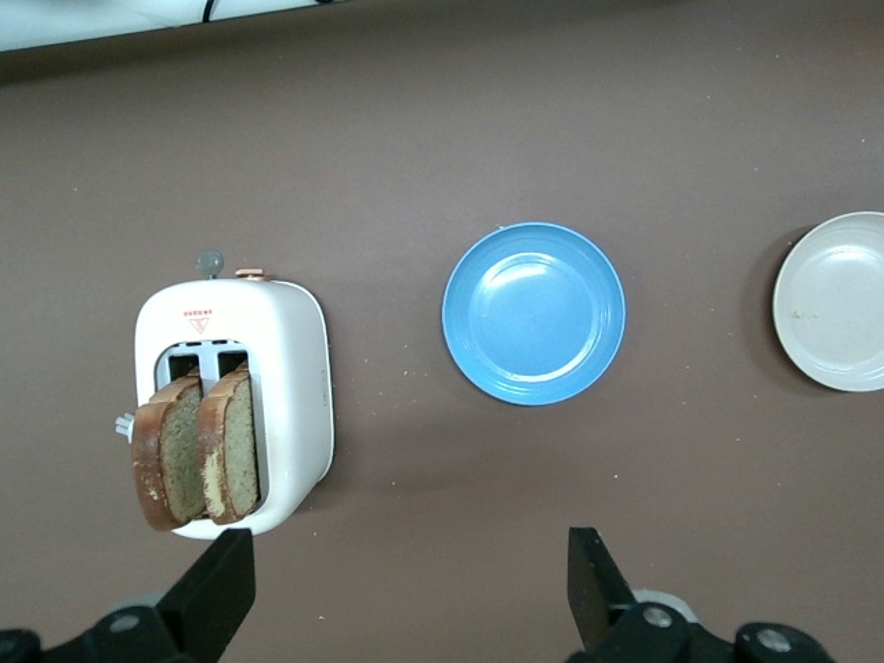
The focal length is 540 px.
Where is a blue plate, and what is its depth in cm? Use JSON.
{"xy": [533, 314], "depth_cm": 59.7}
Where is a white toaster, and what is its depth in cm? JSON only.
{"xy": [297, 399], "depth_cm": 46.6}
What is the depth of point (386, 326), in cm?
60.3
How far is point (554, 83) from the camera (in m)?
0.589
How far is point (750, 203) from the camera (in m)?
0.599
